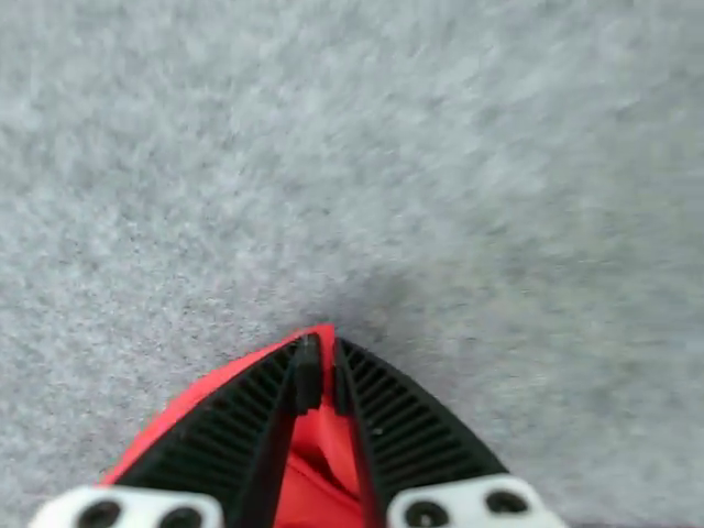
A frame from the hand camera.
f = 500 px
Input: Which is closer: the spot at <224, 220>, the spot at <626, 451>?
Output: spot at <224, 220>
Input: From where the camera sits, does the spot at <267, 494> lie nearer than the spot at <594, 332>? (Y/N)
Output: Y
Input: Depth of the spot at <415, 330> from the viewer, in cm? Leave out the unit.
Output: 16.9
Input: What's the range from the camera to the spot at <106, 239>, in cm? Leave out the unit.
Output: 15.2
Input: Say the depth of the spot at <635, 277>. Use cm. Leave out the unit.
Output: 16.4
